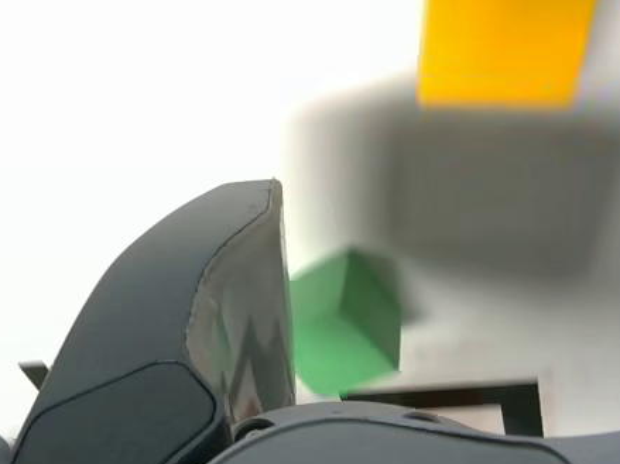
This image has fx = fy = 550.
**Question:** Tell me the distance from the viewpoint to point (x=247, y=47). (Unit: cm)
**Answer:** 19.6 centimetres

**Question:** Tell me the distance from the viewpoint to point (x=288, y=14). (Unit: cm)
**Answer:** 18.8 centimetres

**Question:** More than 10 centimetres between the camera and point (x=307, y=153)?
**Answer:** yes

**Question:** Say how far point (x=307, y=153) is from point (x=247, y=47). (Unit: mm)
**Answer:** 46 millimetres

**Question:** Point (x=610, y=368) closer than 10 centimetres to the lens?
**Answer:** no

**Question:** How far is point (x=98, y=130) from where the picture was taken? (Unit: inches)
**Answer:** 8.8 inches

